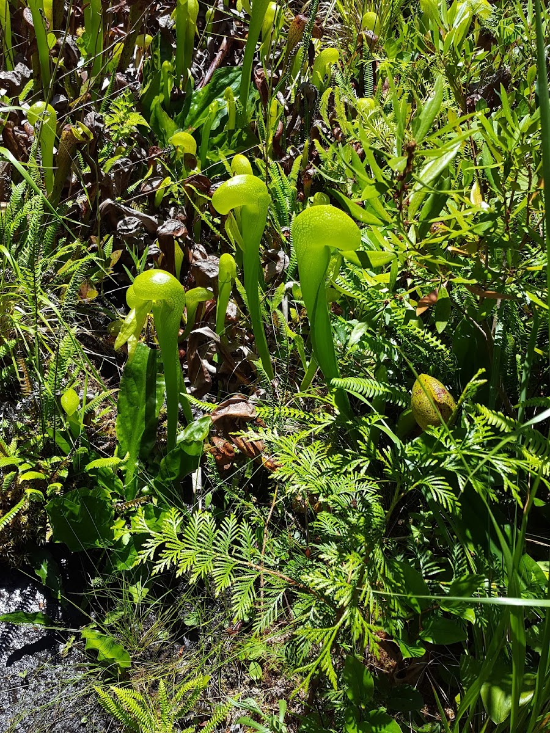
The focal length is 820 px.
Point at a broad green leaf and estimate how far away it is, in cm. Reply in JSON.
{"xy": [138, 411], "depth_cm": 147.3}
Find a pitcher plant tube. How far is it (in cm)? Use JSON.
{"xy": [314, 278], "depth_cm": 126.1}
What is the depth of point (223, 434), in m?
1.53
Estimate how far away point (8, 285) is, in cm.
154.3
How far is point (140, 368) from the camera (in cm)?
147.4
